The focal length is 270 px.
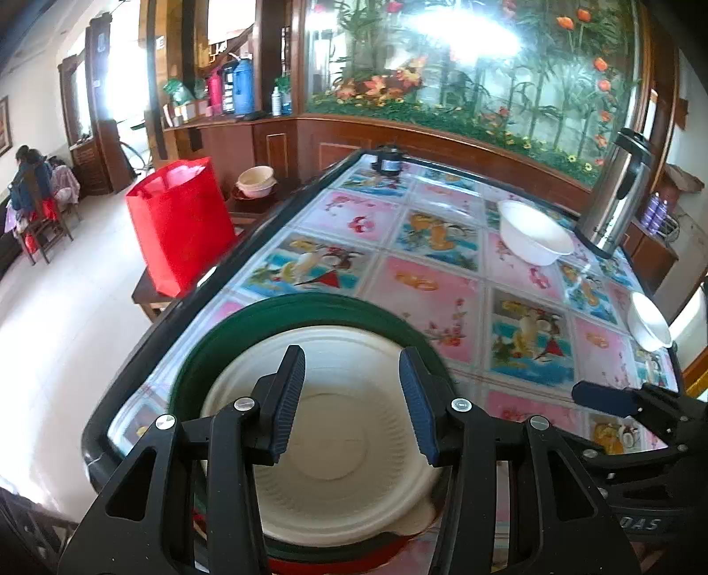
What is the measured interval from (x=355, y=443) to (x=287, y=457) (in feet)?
0.156

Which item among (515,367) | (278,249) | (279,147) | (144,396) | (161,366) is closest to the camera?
(144,396)

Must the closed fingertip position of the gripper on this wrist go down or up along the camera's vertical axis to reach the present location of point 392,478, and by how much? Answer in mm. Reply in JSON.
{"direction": "down", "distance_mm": 82}

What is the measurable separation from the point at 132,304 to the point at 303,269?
1.477 meters

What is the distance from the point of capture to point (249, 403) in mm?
77

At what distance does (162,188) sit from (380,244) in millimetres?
649

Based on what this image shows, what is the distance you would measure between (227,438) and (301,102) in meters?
1.551

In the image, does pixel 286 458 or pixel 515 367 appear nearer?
pixel 286 458

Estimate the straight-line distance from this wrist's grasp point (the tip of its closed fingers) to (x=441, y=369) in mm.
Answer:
66

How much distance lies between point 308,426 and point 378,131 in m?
1.330

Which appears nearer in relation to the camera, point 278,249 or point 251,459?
point 251,459

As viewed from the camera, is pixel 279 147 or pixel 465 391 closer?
pixel 465 391

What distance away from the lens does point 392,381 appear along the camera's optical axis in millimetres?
180

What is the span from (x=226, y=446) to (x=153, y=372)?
0.227 m

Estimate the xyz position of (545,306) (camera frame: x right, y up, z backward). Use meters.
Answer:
(0.269, -0.024, -0.307)

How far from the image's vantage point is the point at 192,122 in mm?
1294

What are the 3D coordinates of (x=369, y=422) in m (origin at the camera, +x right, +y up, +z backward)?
(0.013, -0.094, -0.177)

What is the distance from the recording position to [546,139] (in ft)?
3.100

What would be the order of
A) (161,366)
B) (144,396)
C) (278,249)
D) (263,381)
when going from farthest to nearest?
(278,249) → (161,366) → (144,396) → (263,381)

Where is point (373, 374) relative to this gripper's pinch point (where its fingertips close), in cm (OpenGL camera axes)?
(1.6, -2.5, -5.5)

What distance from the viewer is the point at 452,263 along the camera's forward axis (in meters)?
0.355

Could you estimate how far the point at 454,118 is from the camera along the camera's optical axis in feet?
3.491

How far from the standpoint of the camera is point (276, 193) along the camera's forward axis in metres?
1.035

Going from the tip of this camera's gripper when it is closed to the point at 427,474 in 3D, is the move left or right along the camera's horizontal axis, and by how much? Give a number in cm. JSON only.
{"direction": "right", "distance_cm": 3.9}

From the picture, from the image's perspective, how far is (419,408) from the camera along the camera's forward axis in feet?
0.272

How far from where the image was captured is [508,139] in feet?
3.323

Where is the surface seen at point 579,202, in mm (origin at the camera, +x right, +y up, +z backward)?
(1180, 447, -992)
